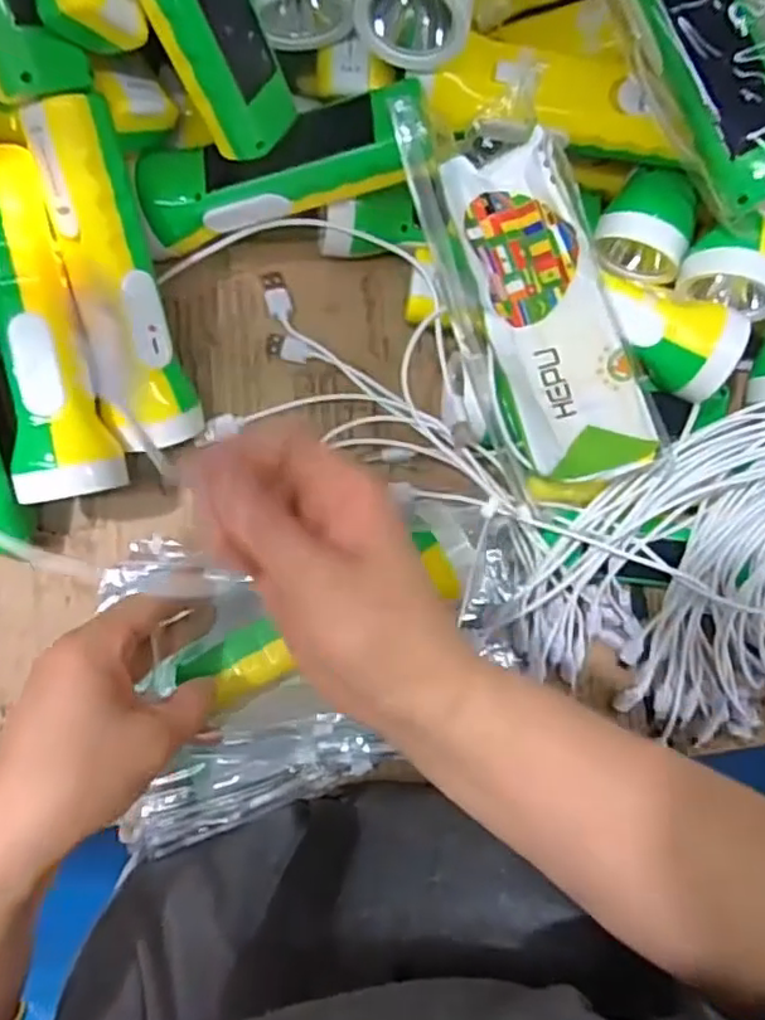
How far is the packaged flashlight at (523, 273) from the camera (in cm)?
36.2
